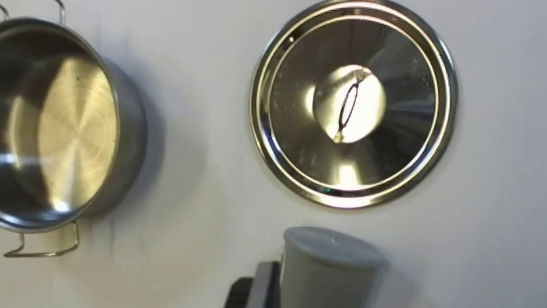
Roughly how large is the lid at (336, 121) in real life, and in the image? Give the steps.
Real size: about 9.9 cm
Opposite edges: (284, 182), (423, 21)
Size in the image = sqrt((423 - 284)^2 + (182 - 21)^2) = 213 px
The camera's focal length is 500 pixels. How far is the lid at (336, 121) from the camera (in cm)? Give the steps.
Depth = focal length * real size / size in the image = 500 * 9.9 / 213 = 23.2 cm
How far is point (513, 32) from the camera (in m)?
0.22
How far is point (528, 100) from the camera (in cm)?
22.5
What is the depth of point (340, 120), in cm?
23.9
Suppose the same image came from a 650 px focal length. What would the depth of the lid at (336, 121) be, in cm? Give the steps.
Depth = focal length * real size / size in the image = 650 * 9.9 / 213 = 30.2 cm
